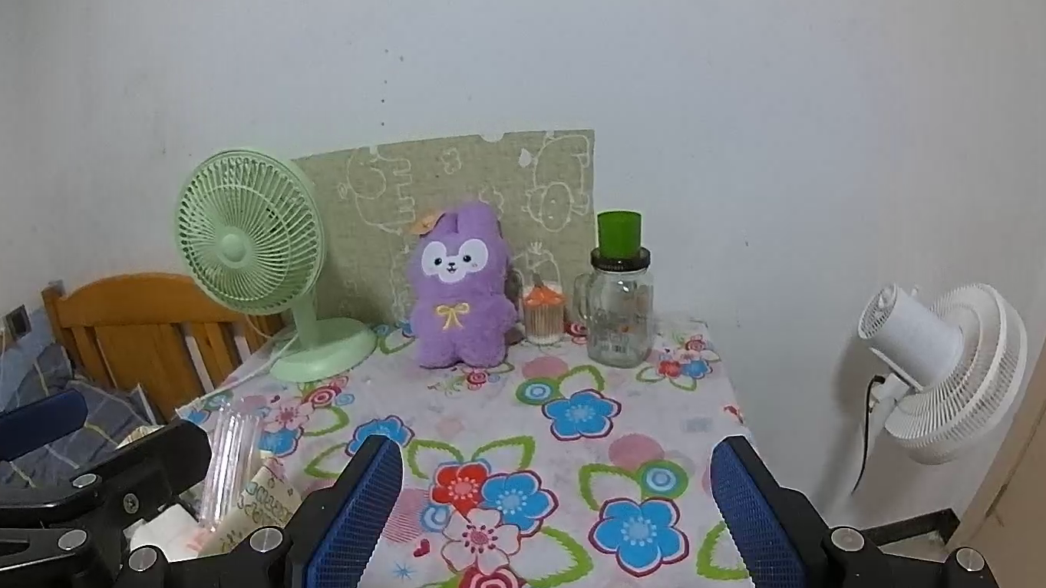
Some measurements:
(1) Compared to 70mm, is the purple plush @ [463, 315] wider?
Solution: Yes
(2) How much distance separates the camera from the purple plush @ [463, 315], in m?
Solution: The camera is 0.586m from the purple plush @ [463, 315].
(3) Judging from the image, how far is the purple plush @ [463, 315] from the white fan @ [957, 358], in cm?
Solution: Roughly 69.6cm.
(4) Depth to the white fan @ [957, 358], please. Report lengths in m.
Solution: Maybe 0.488m.
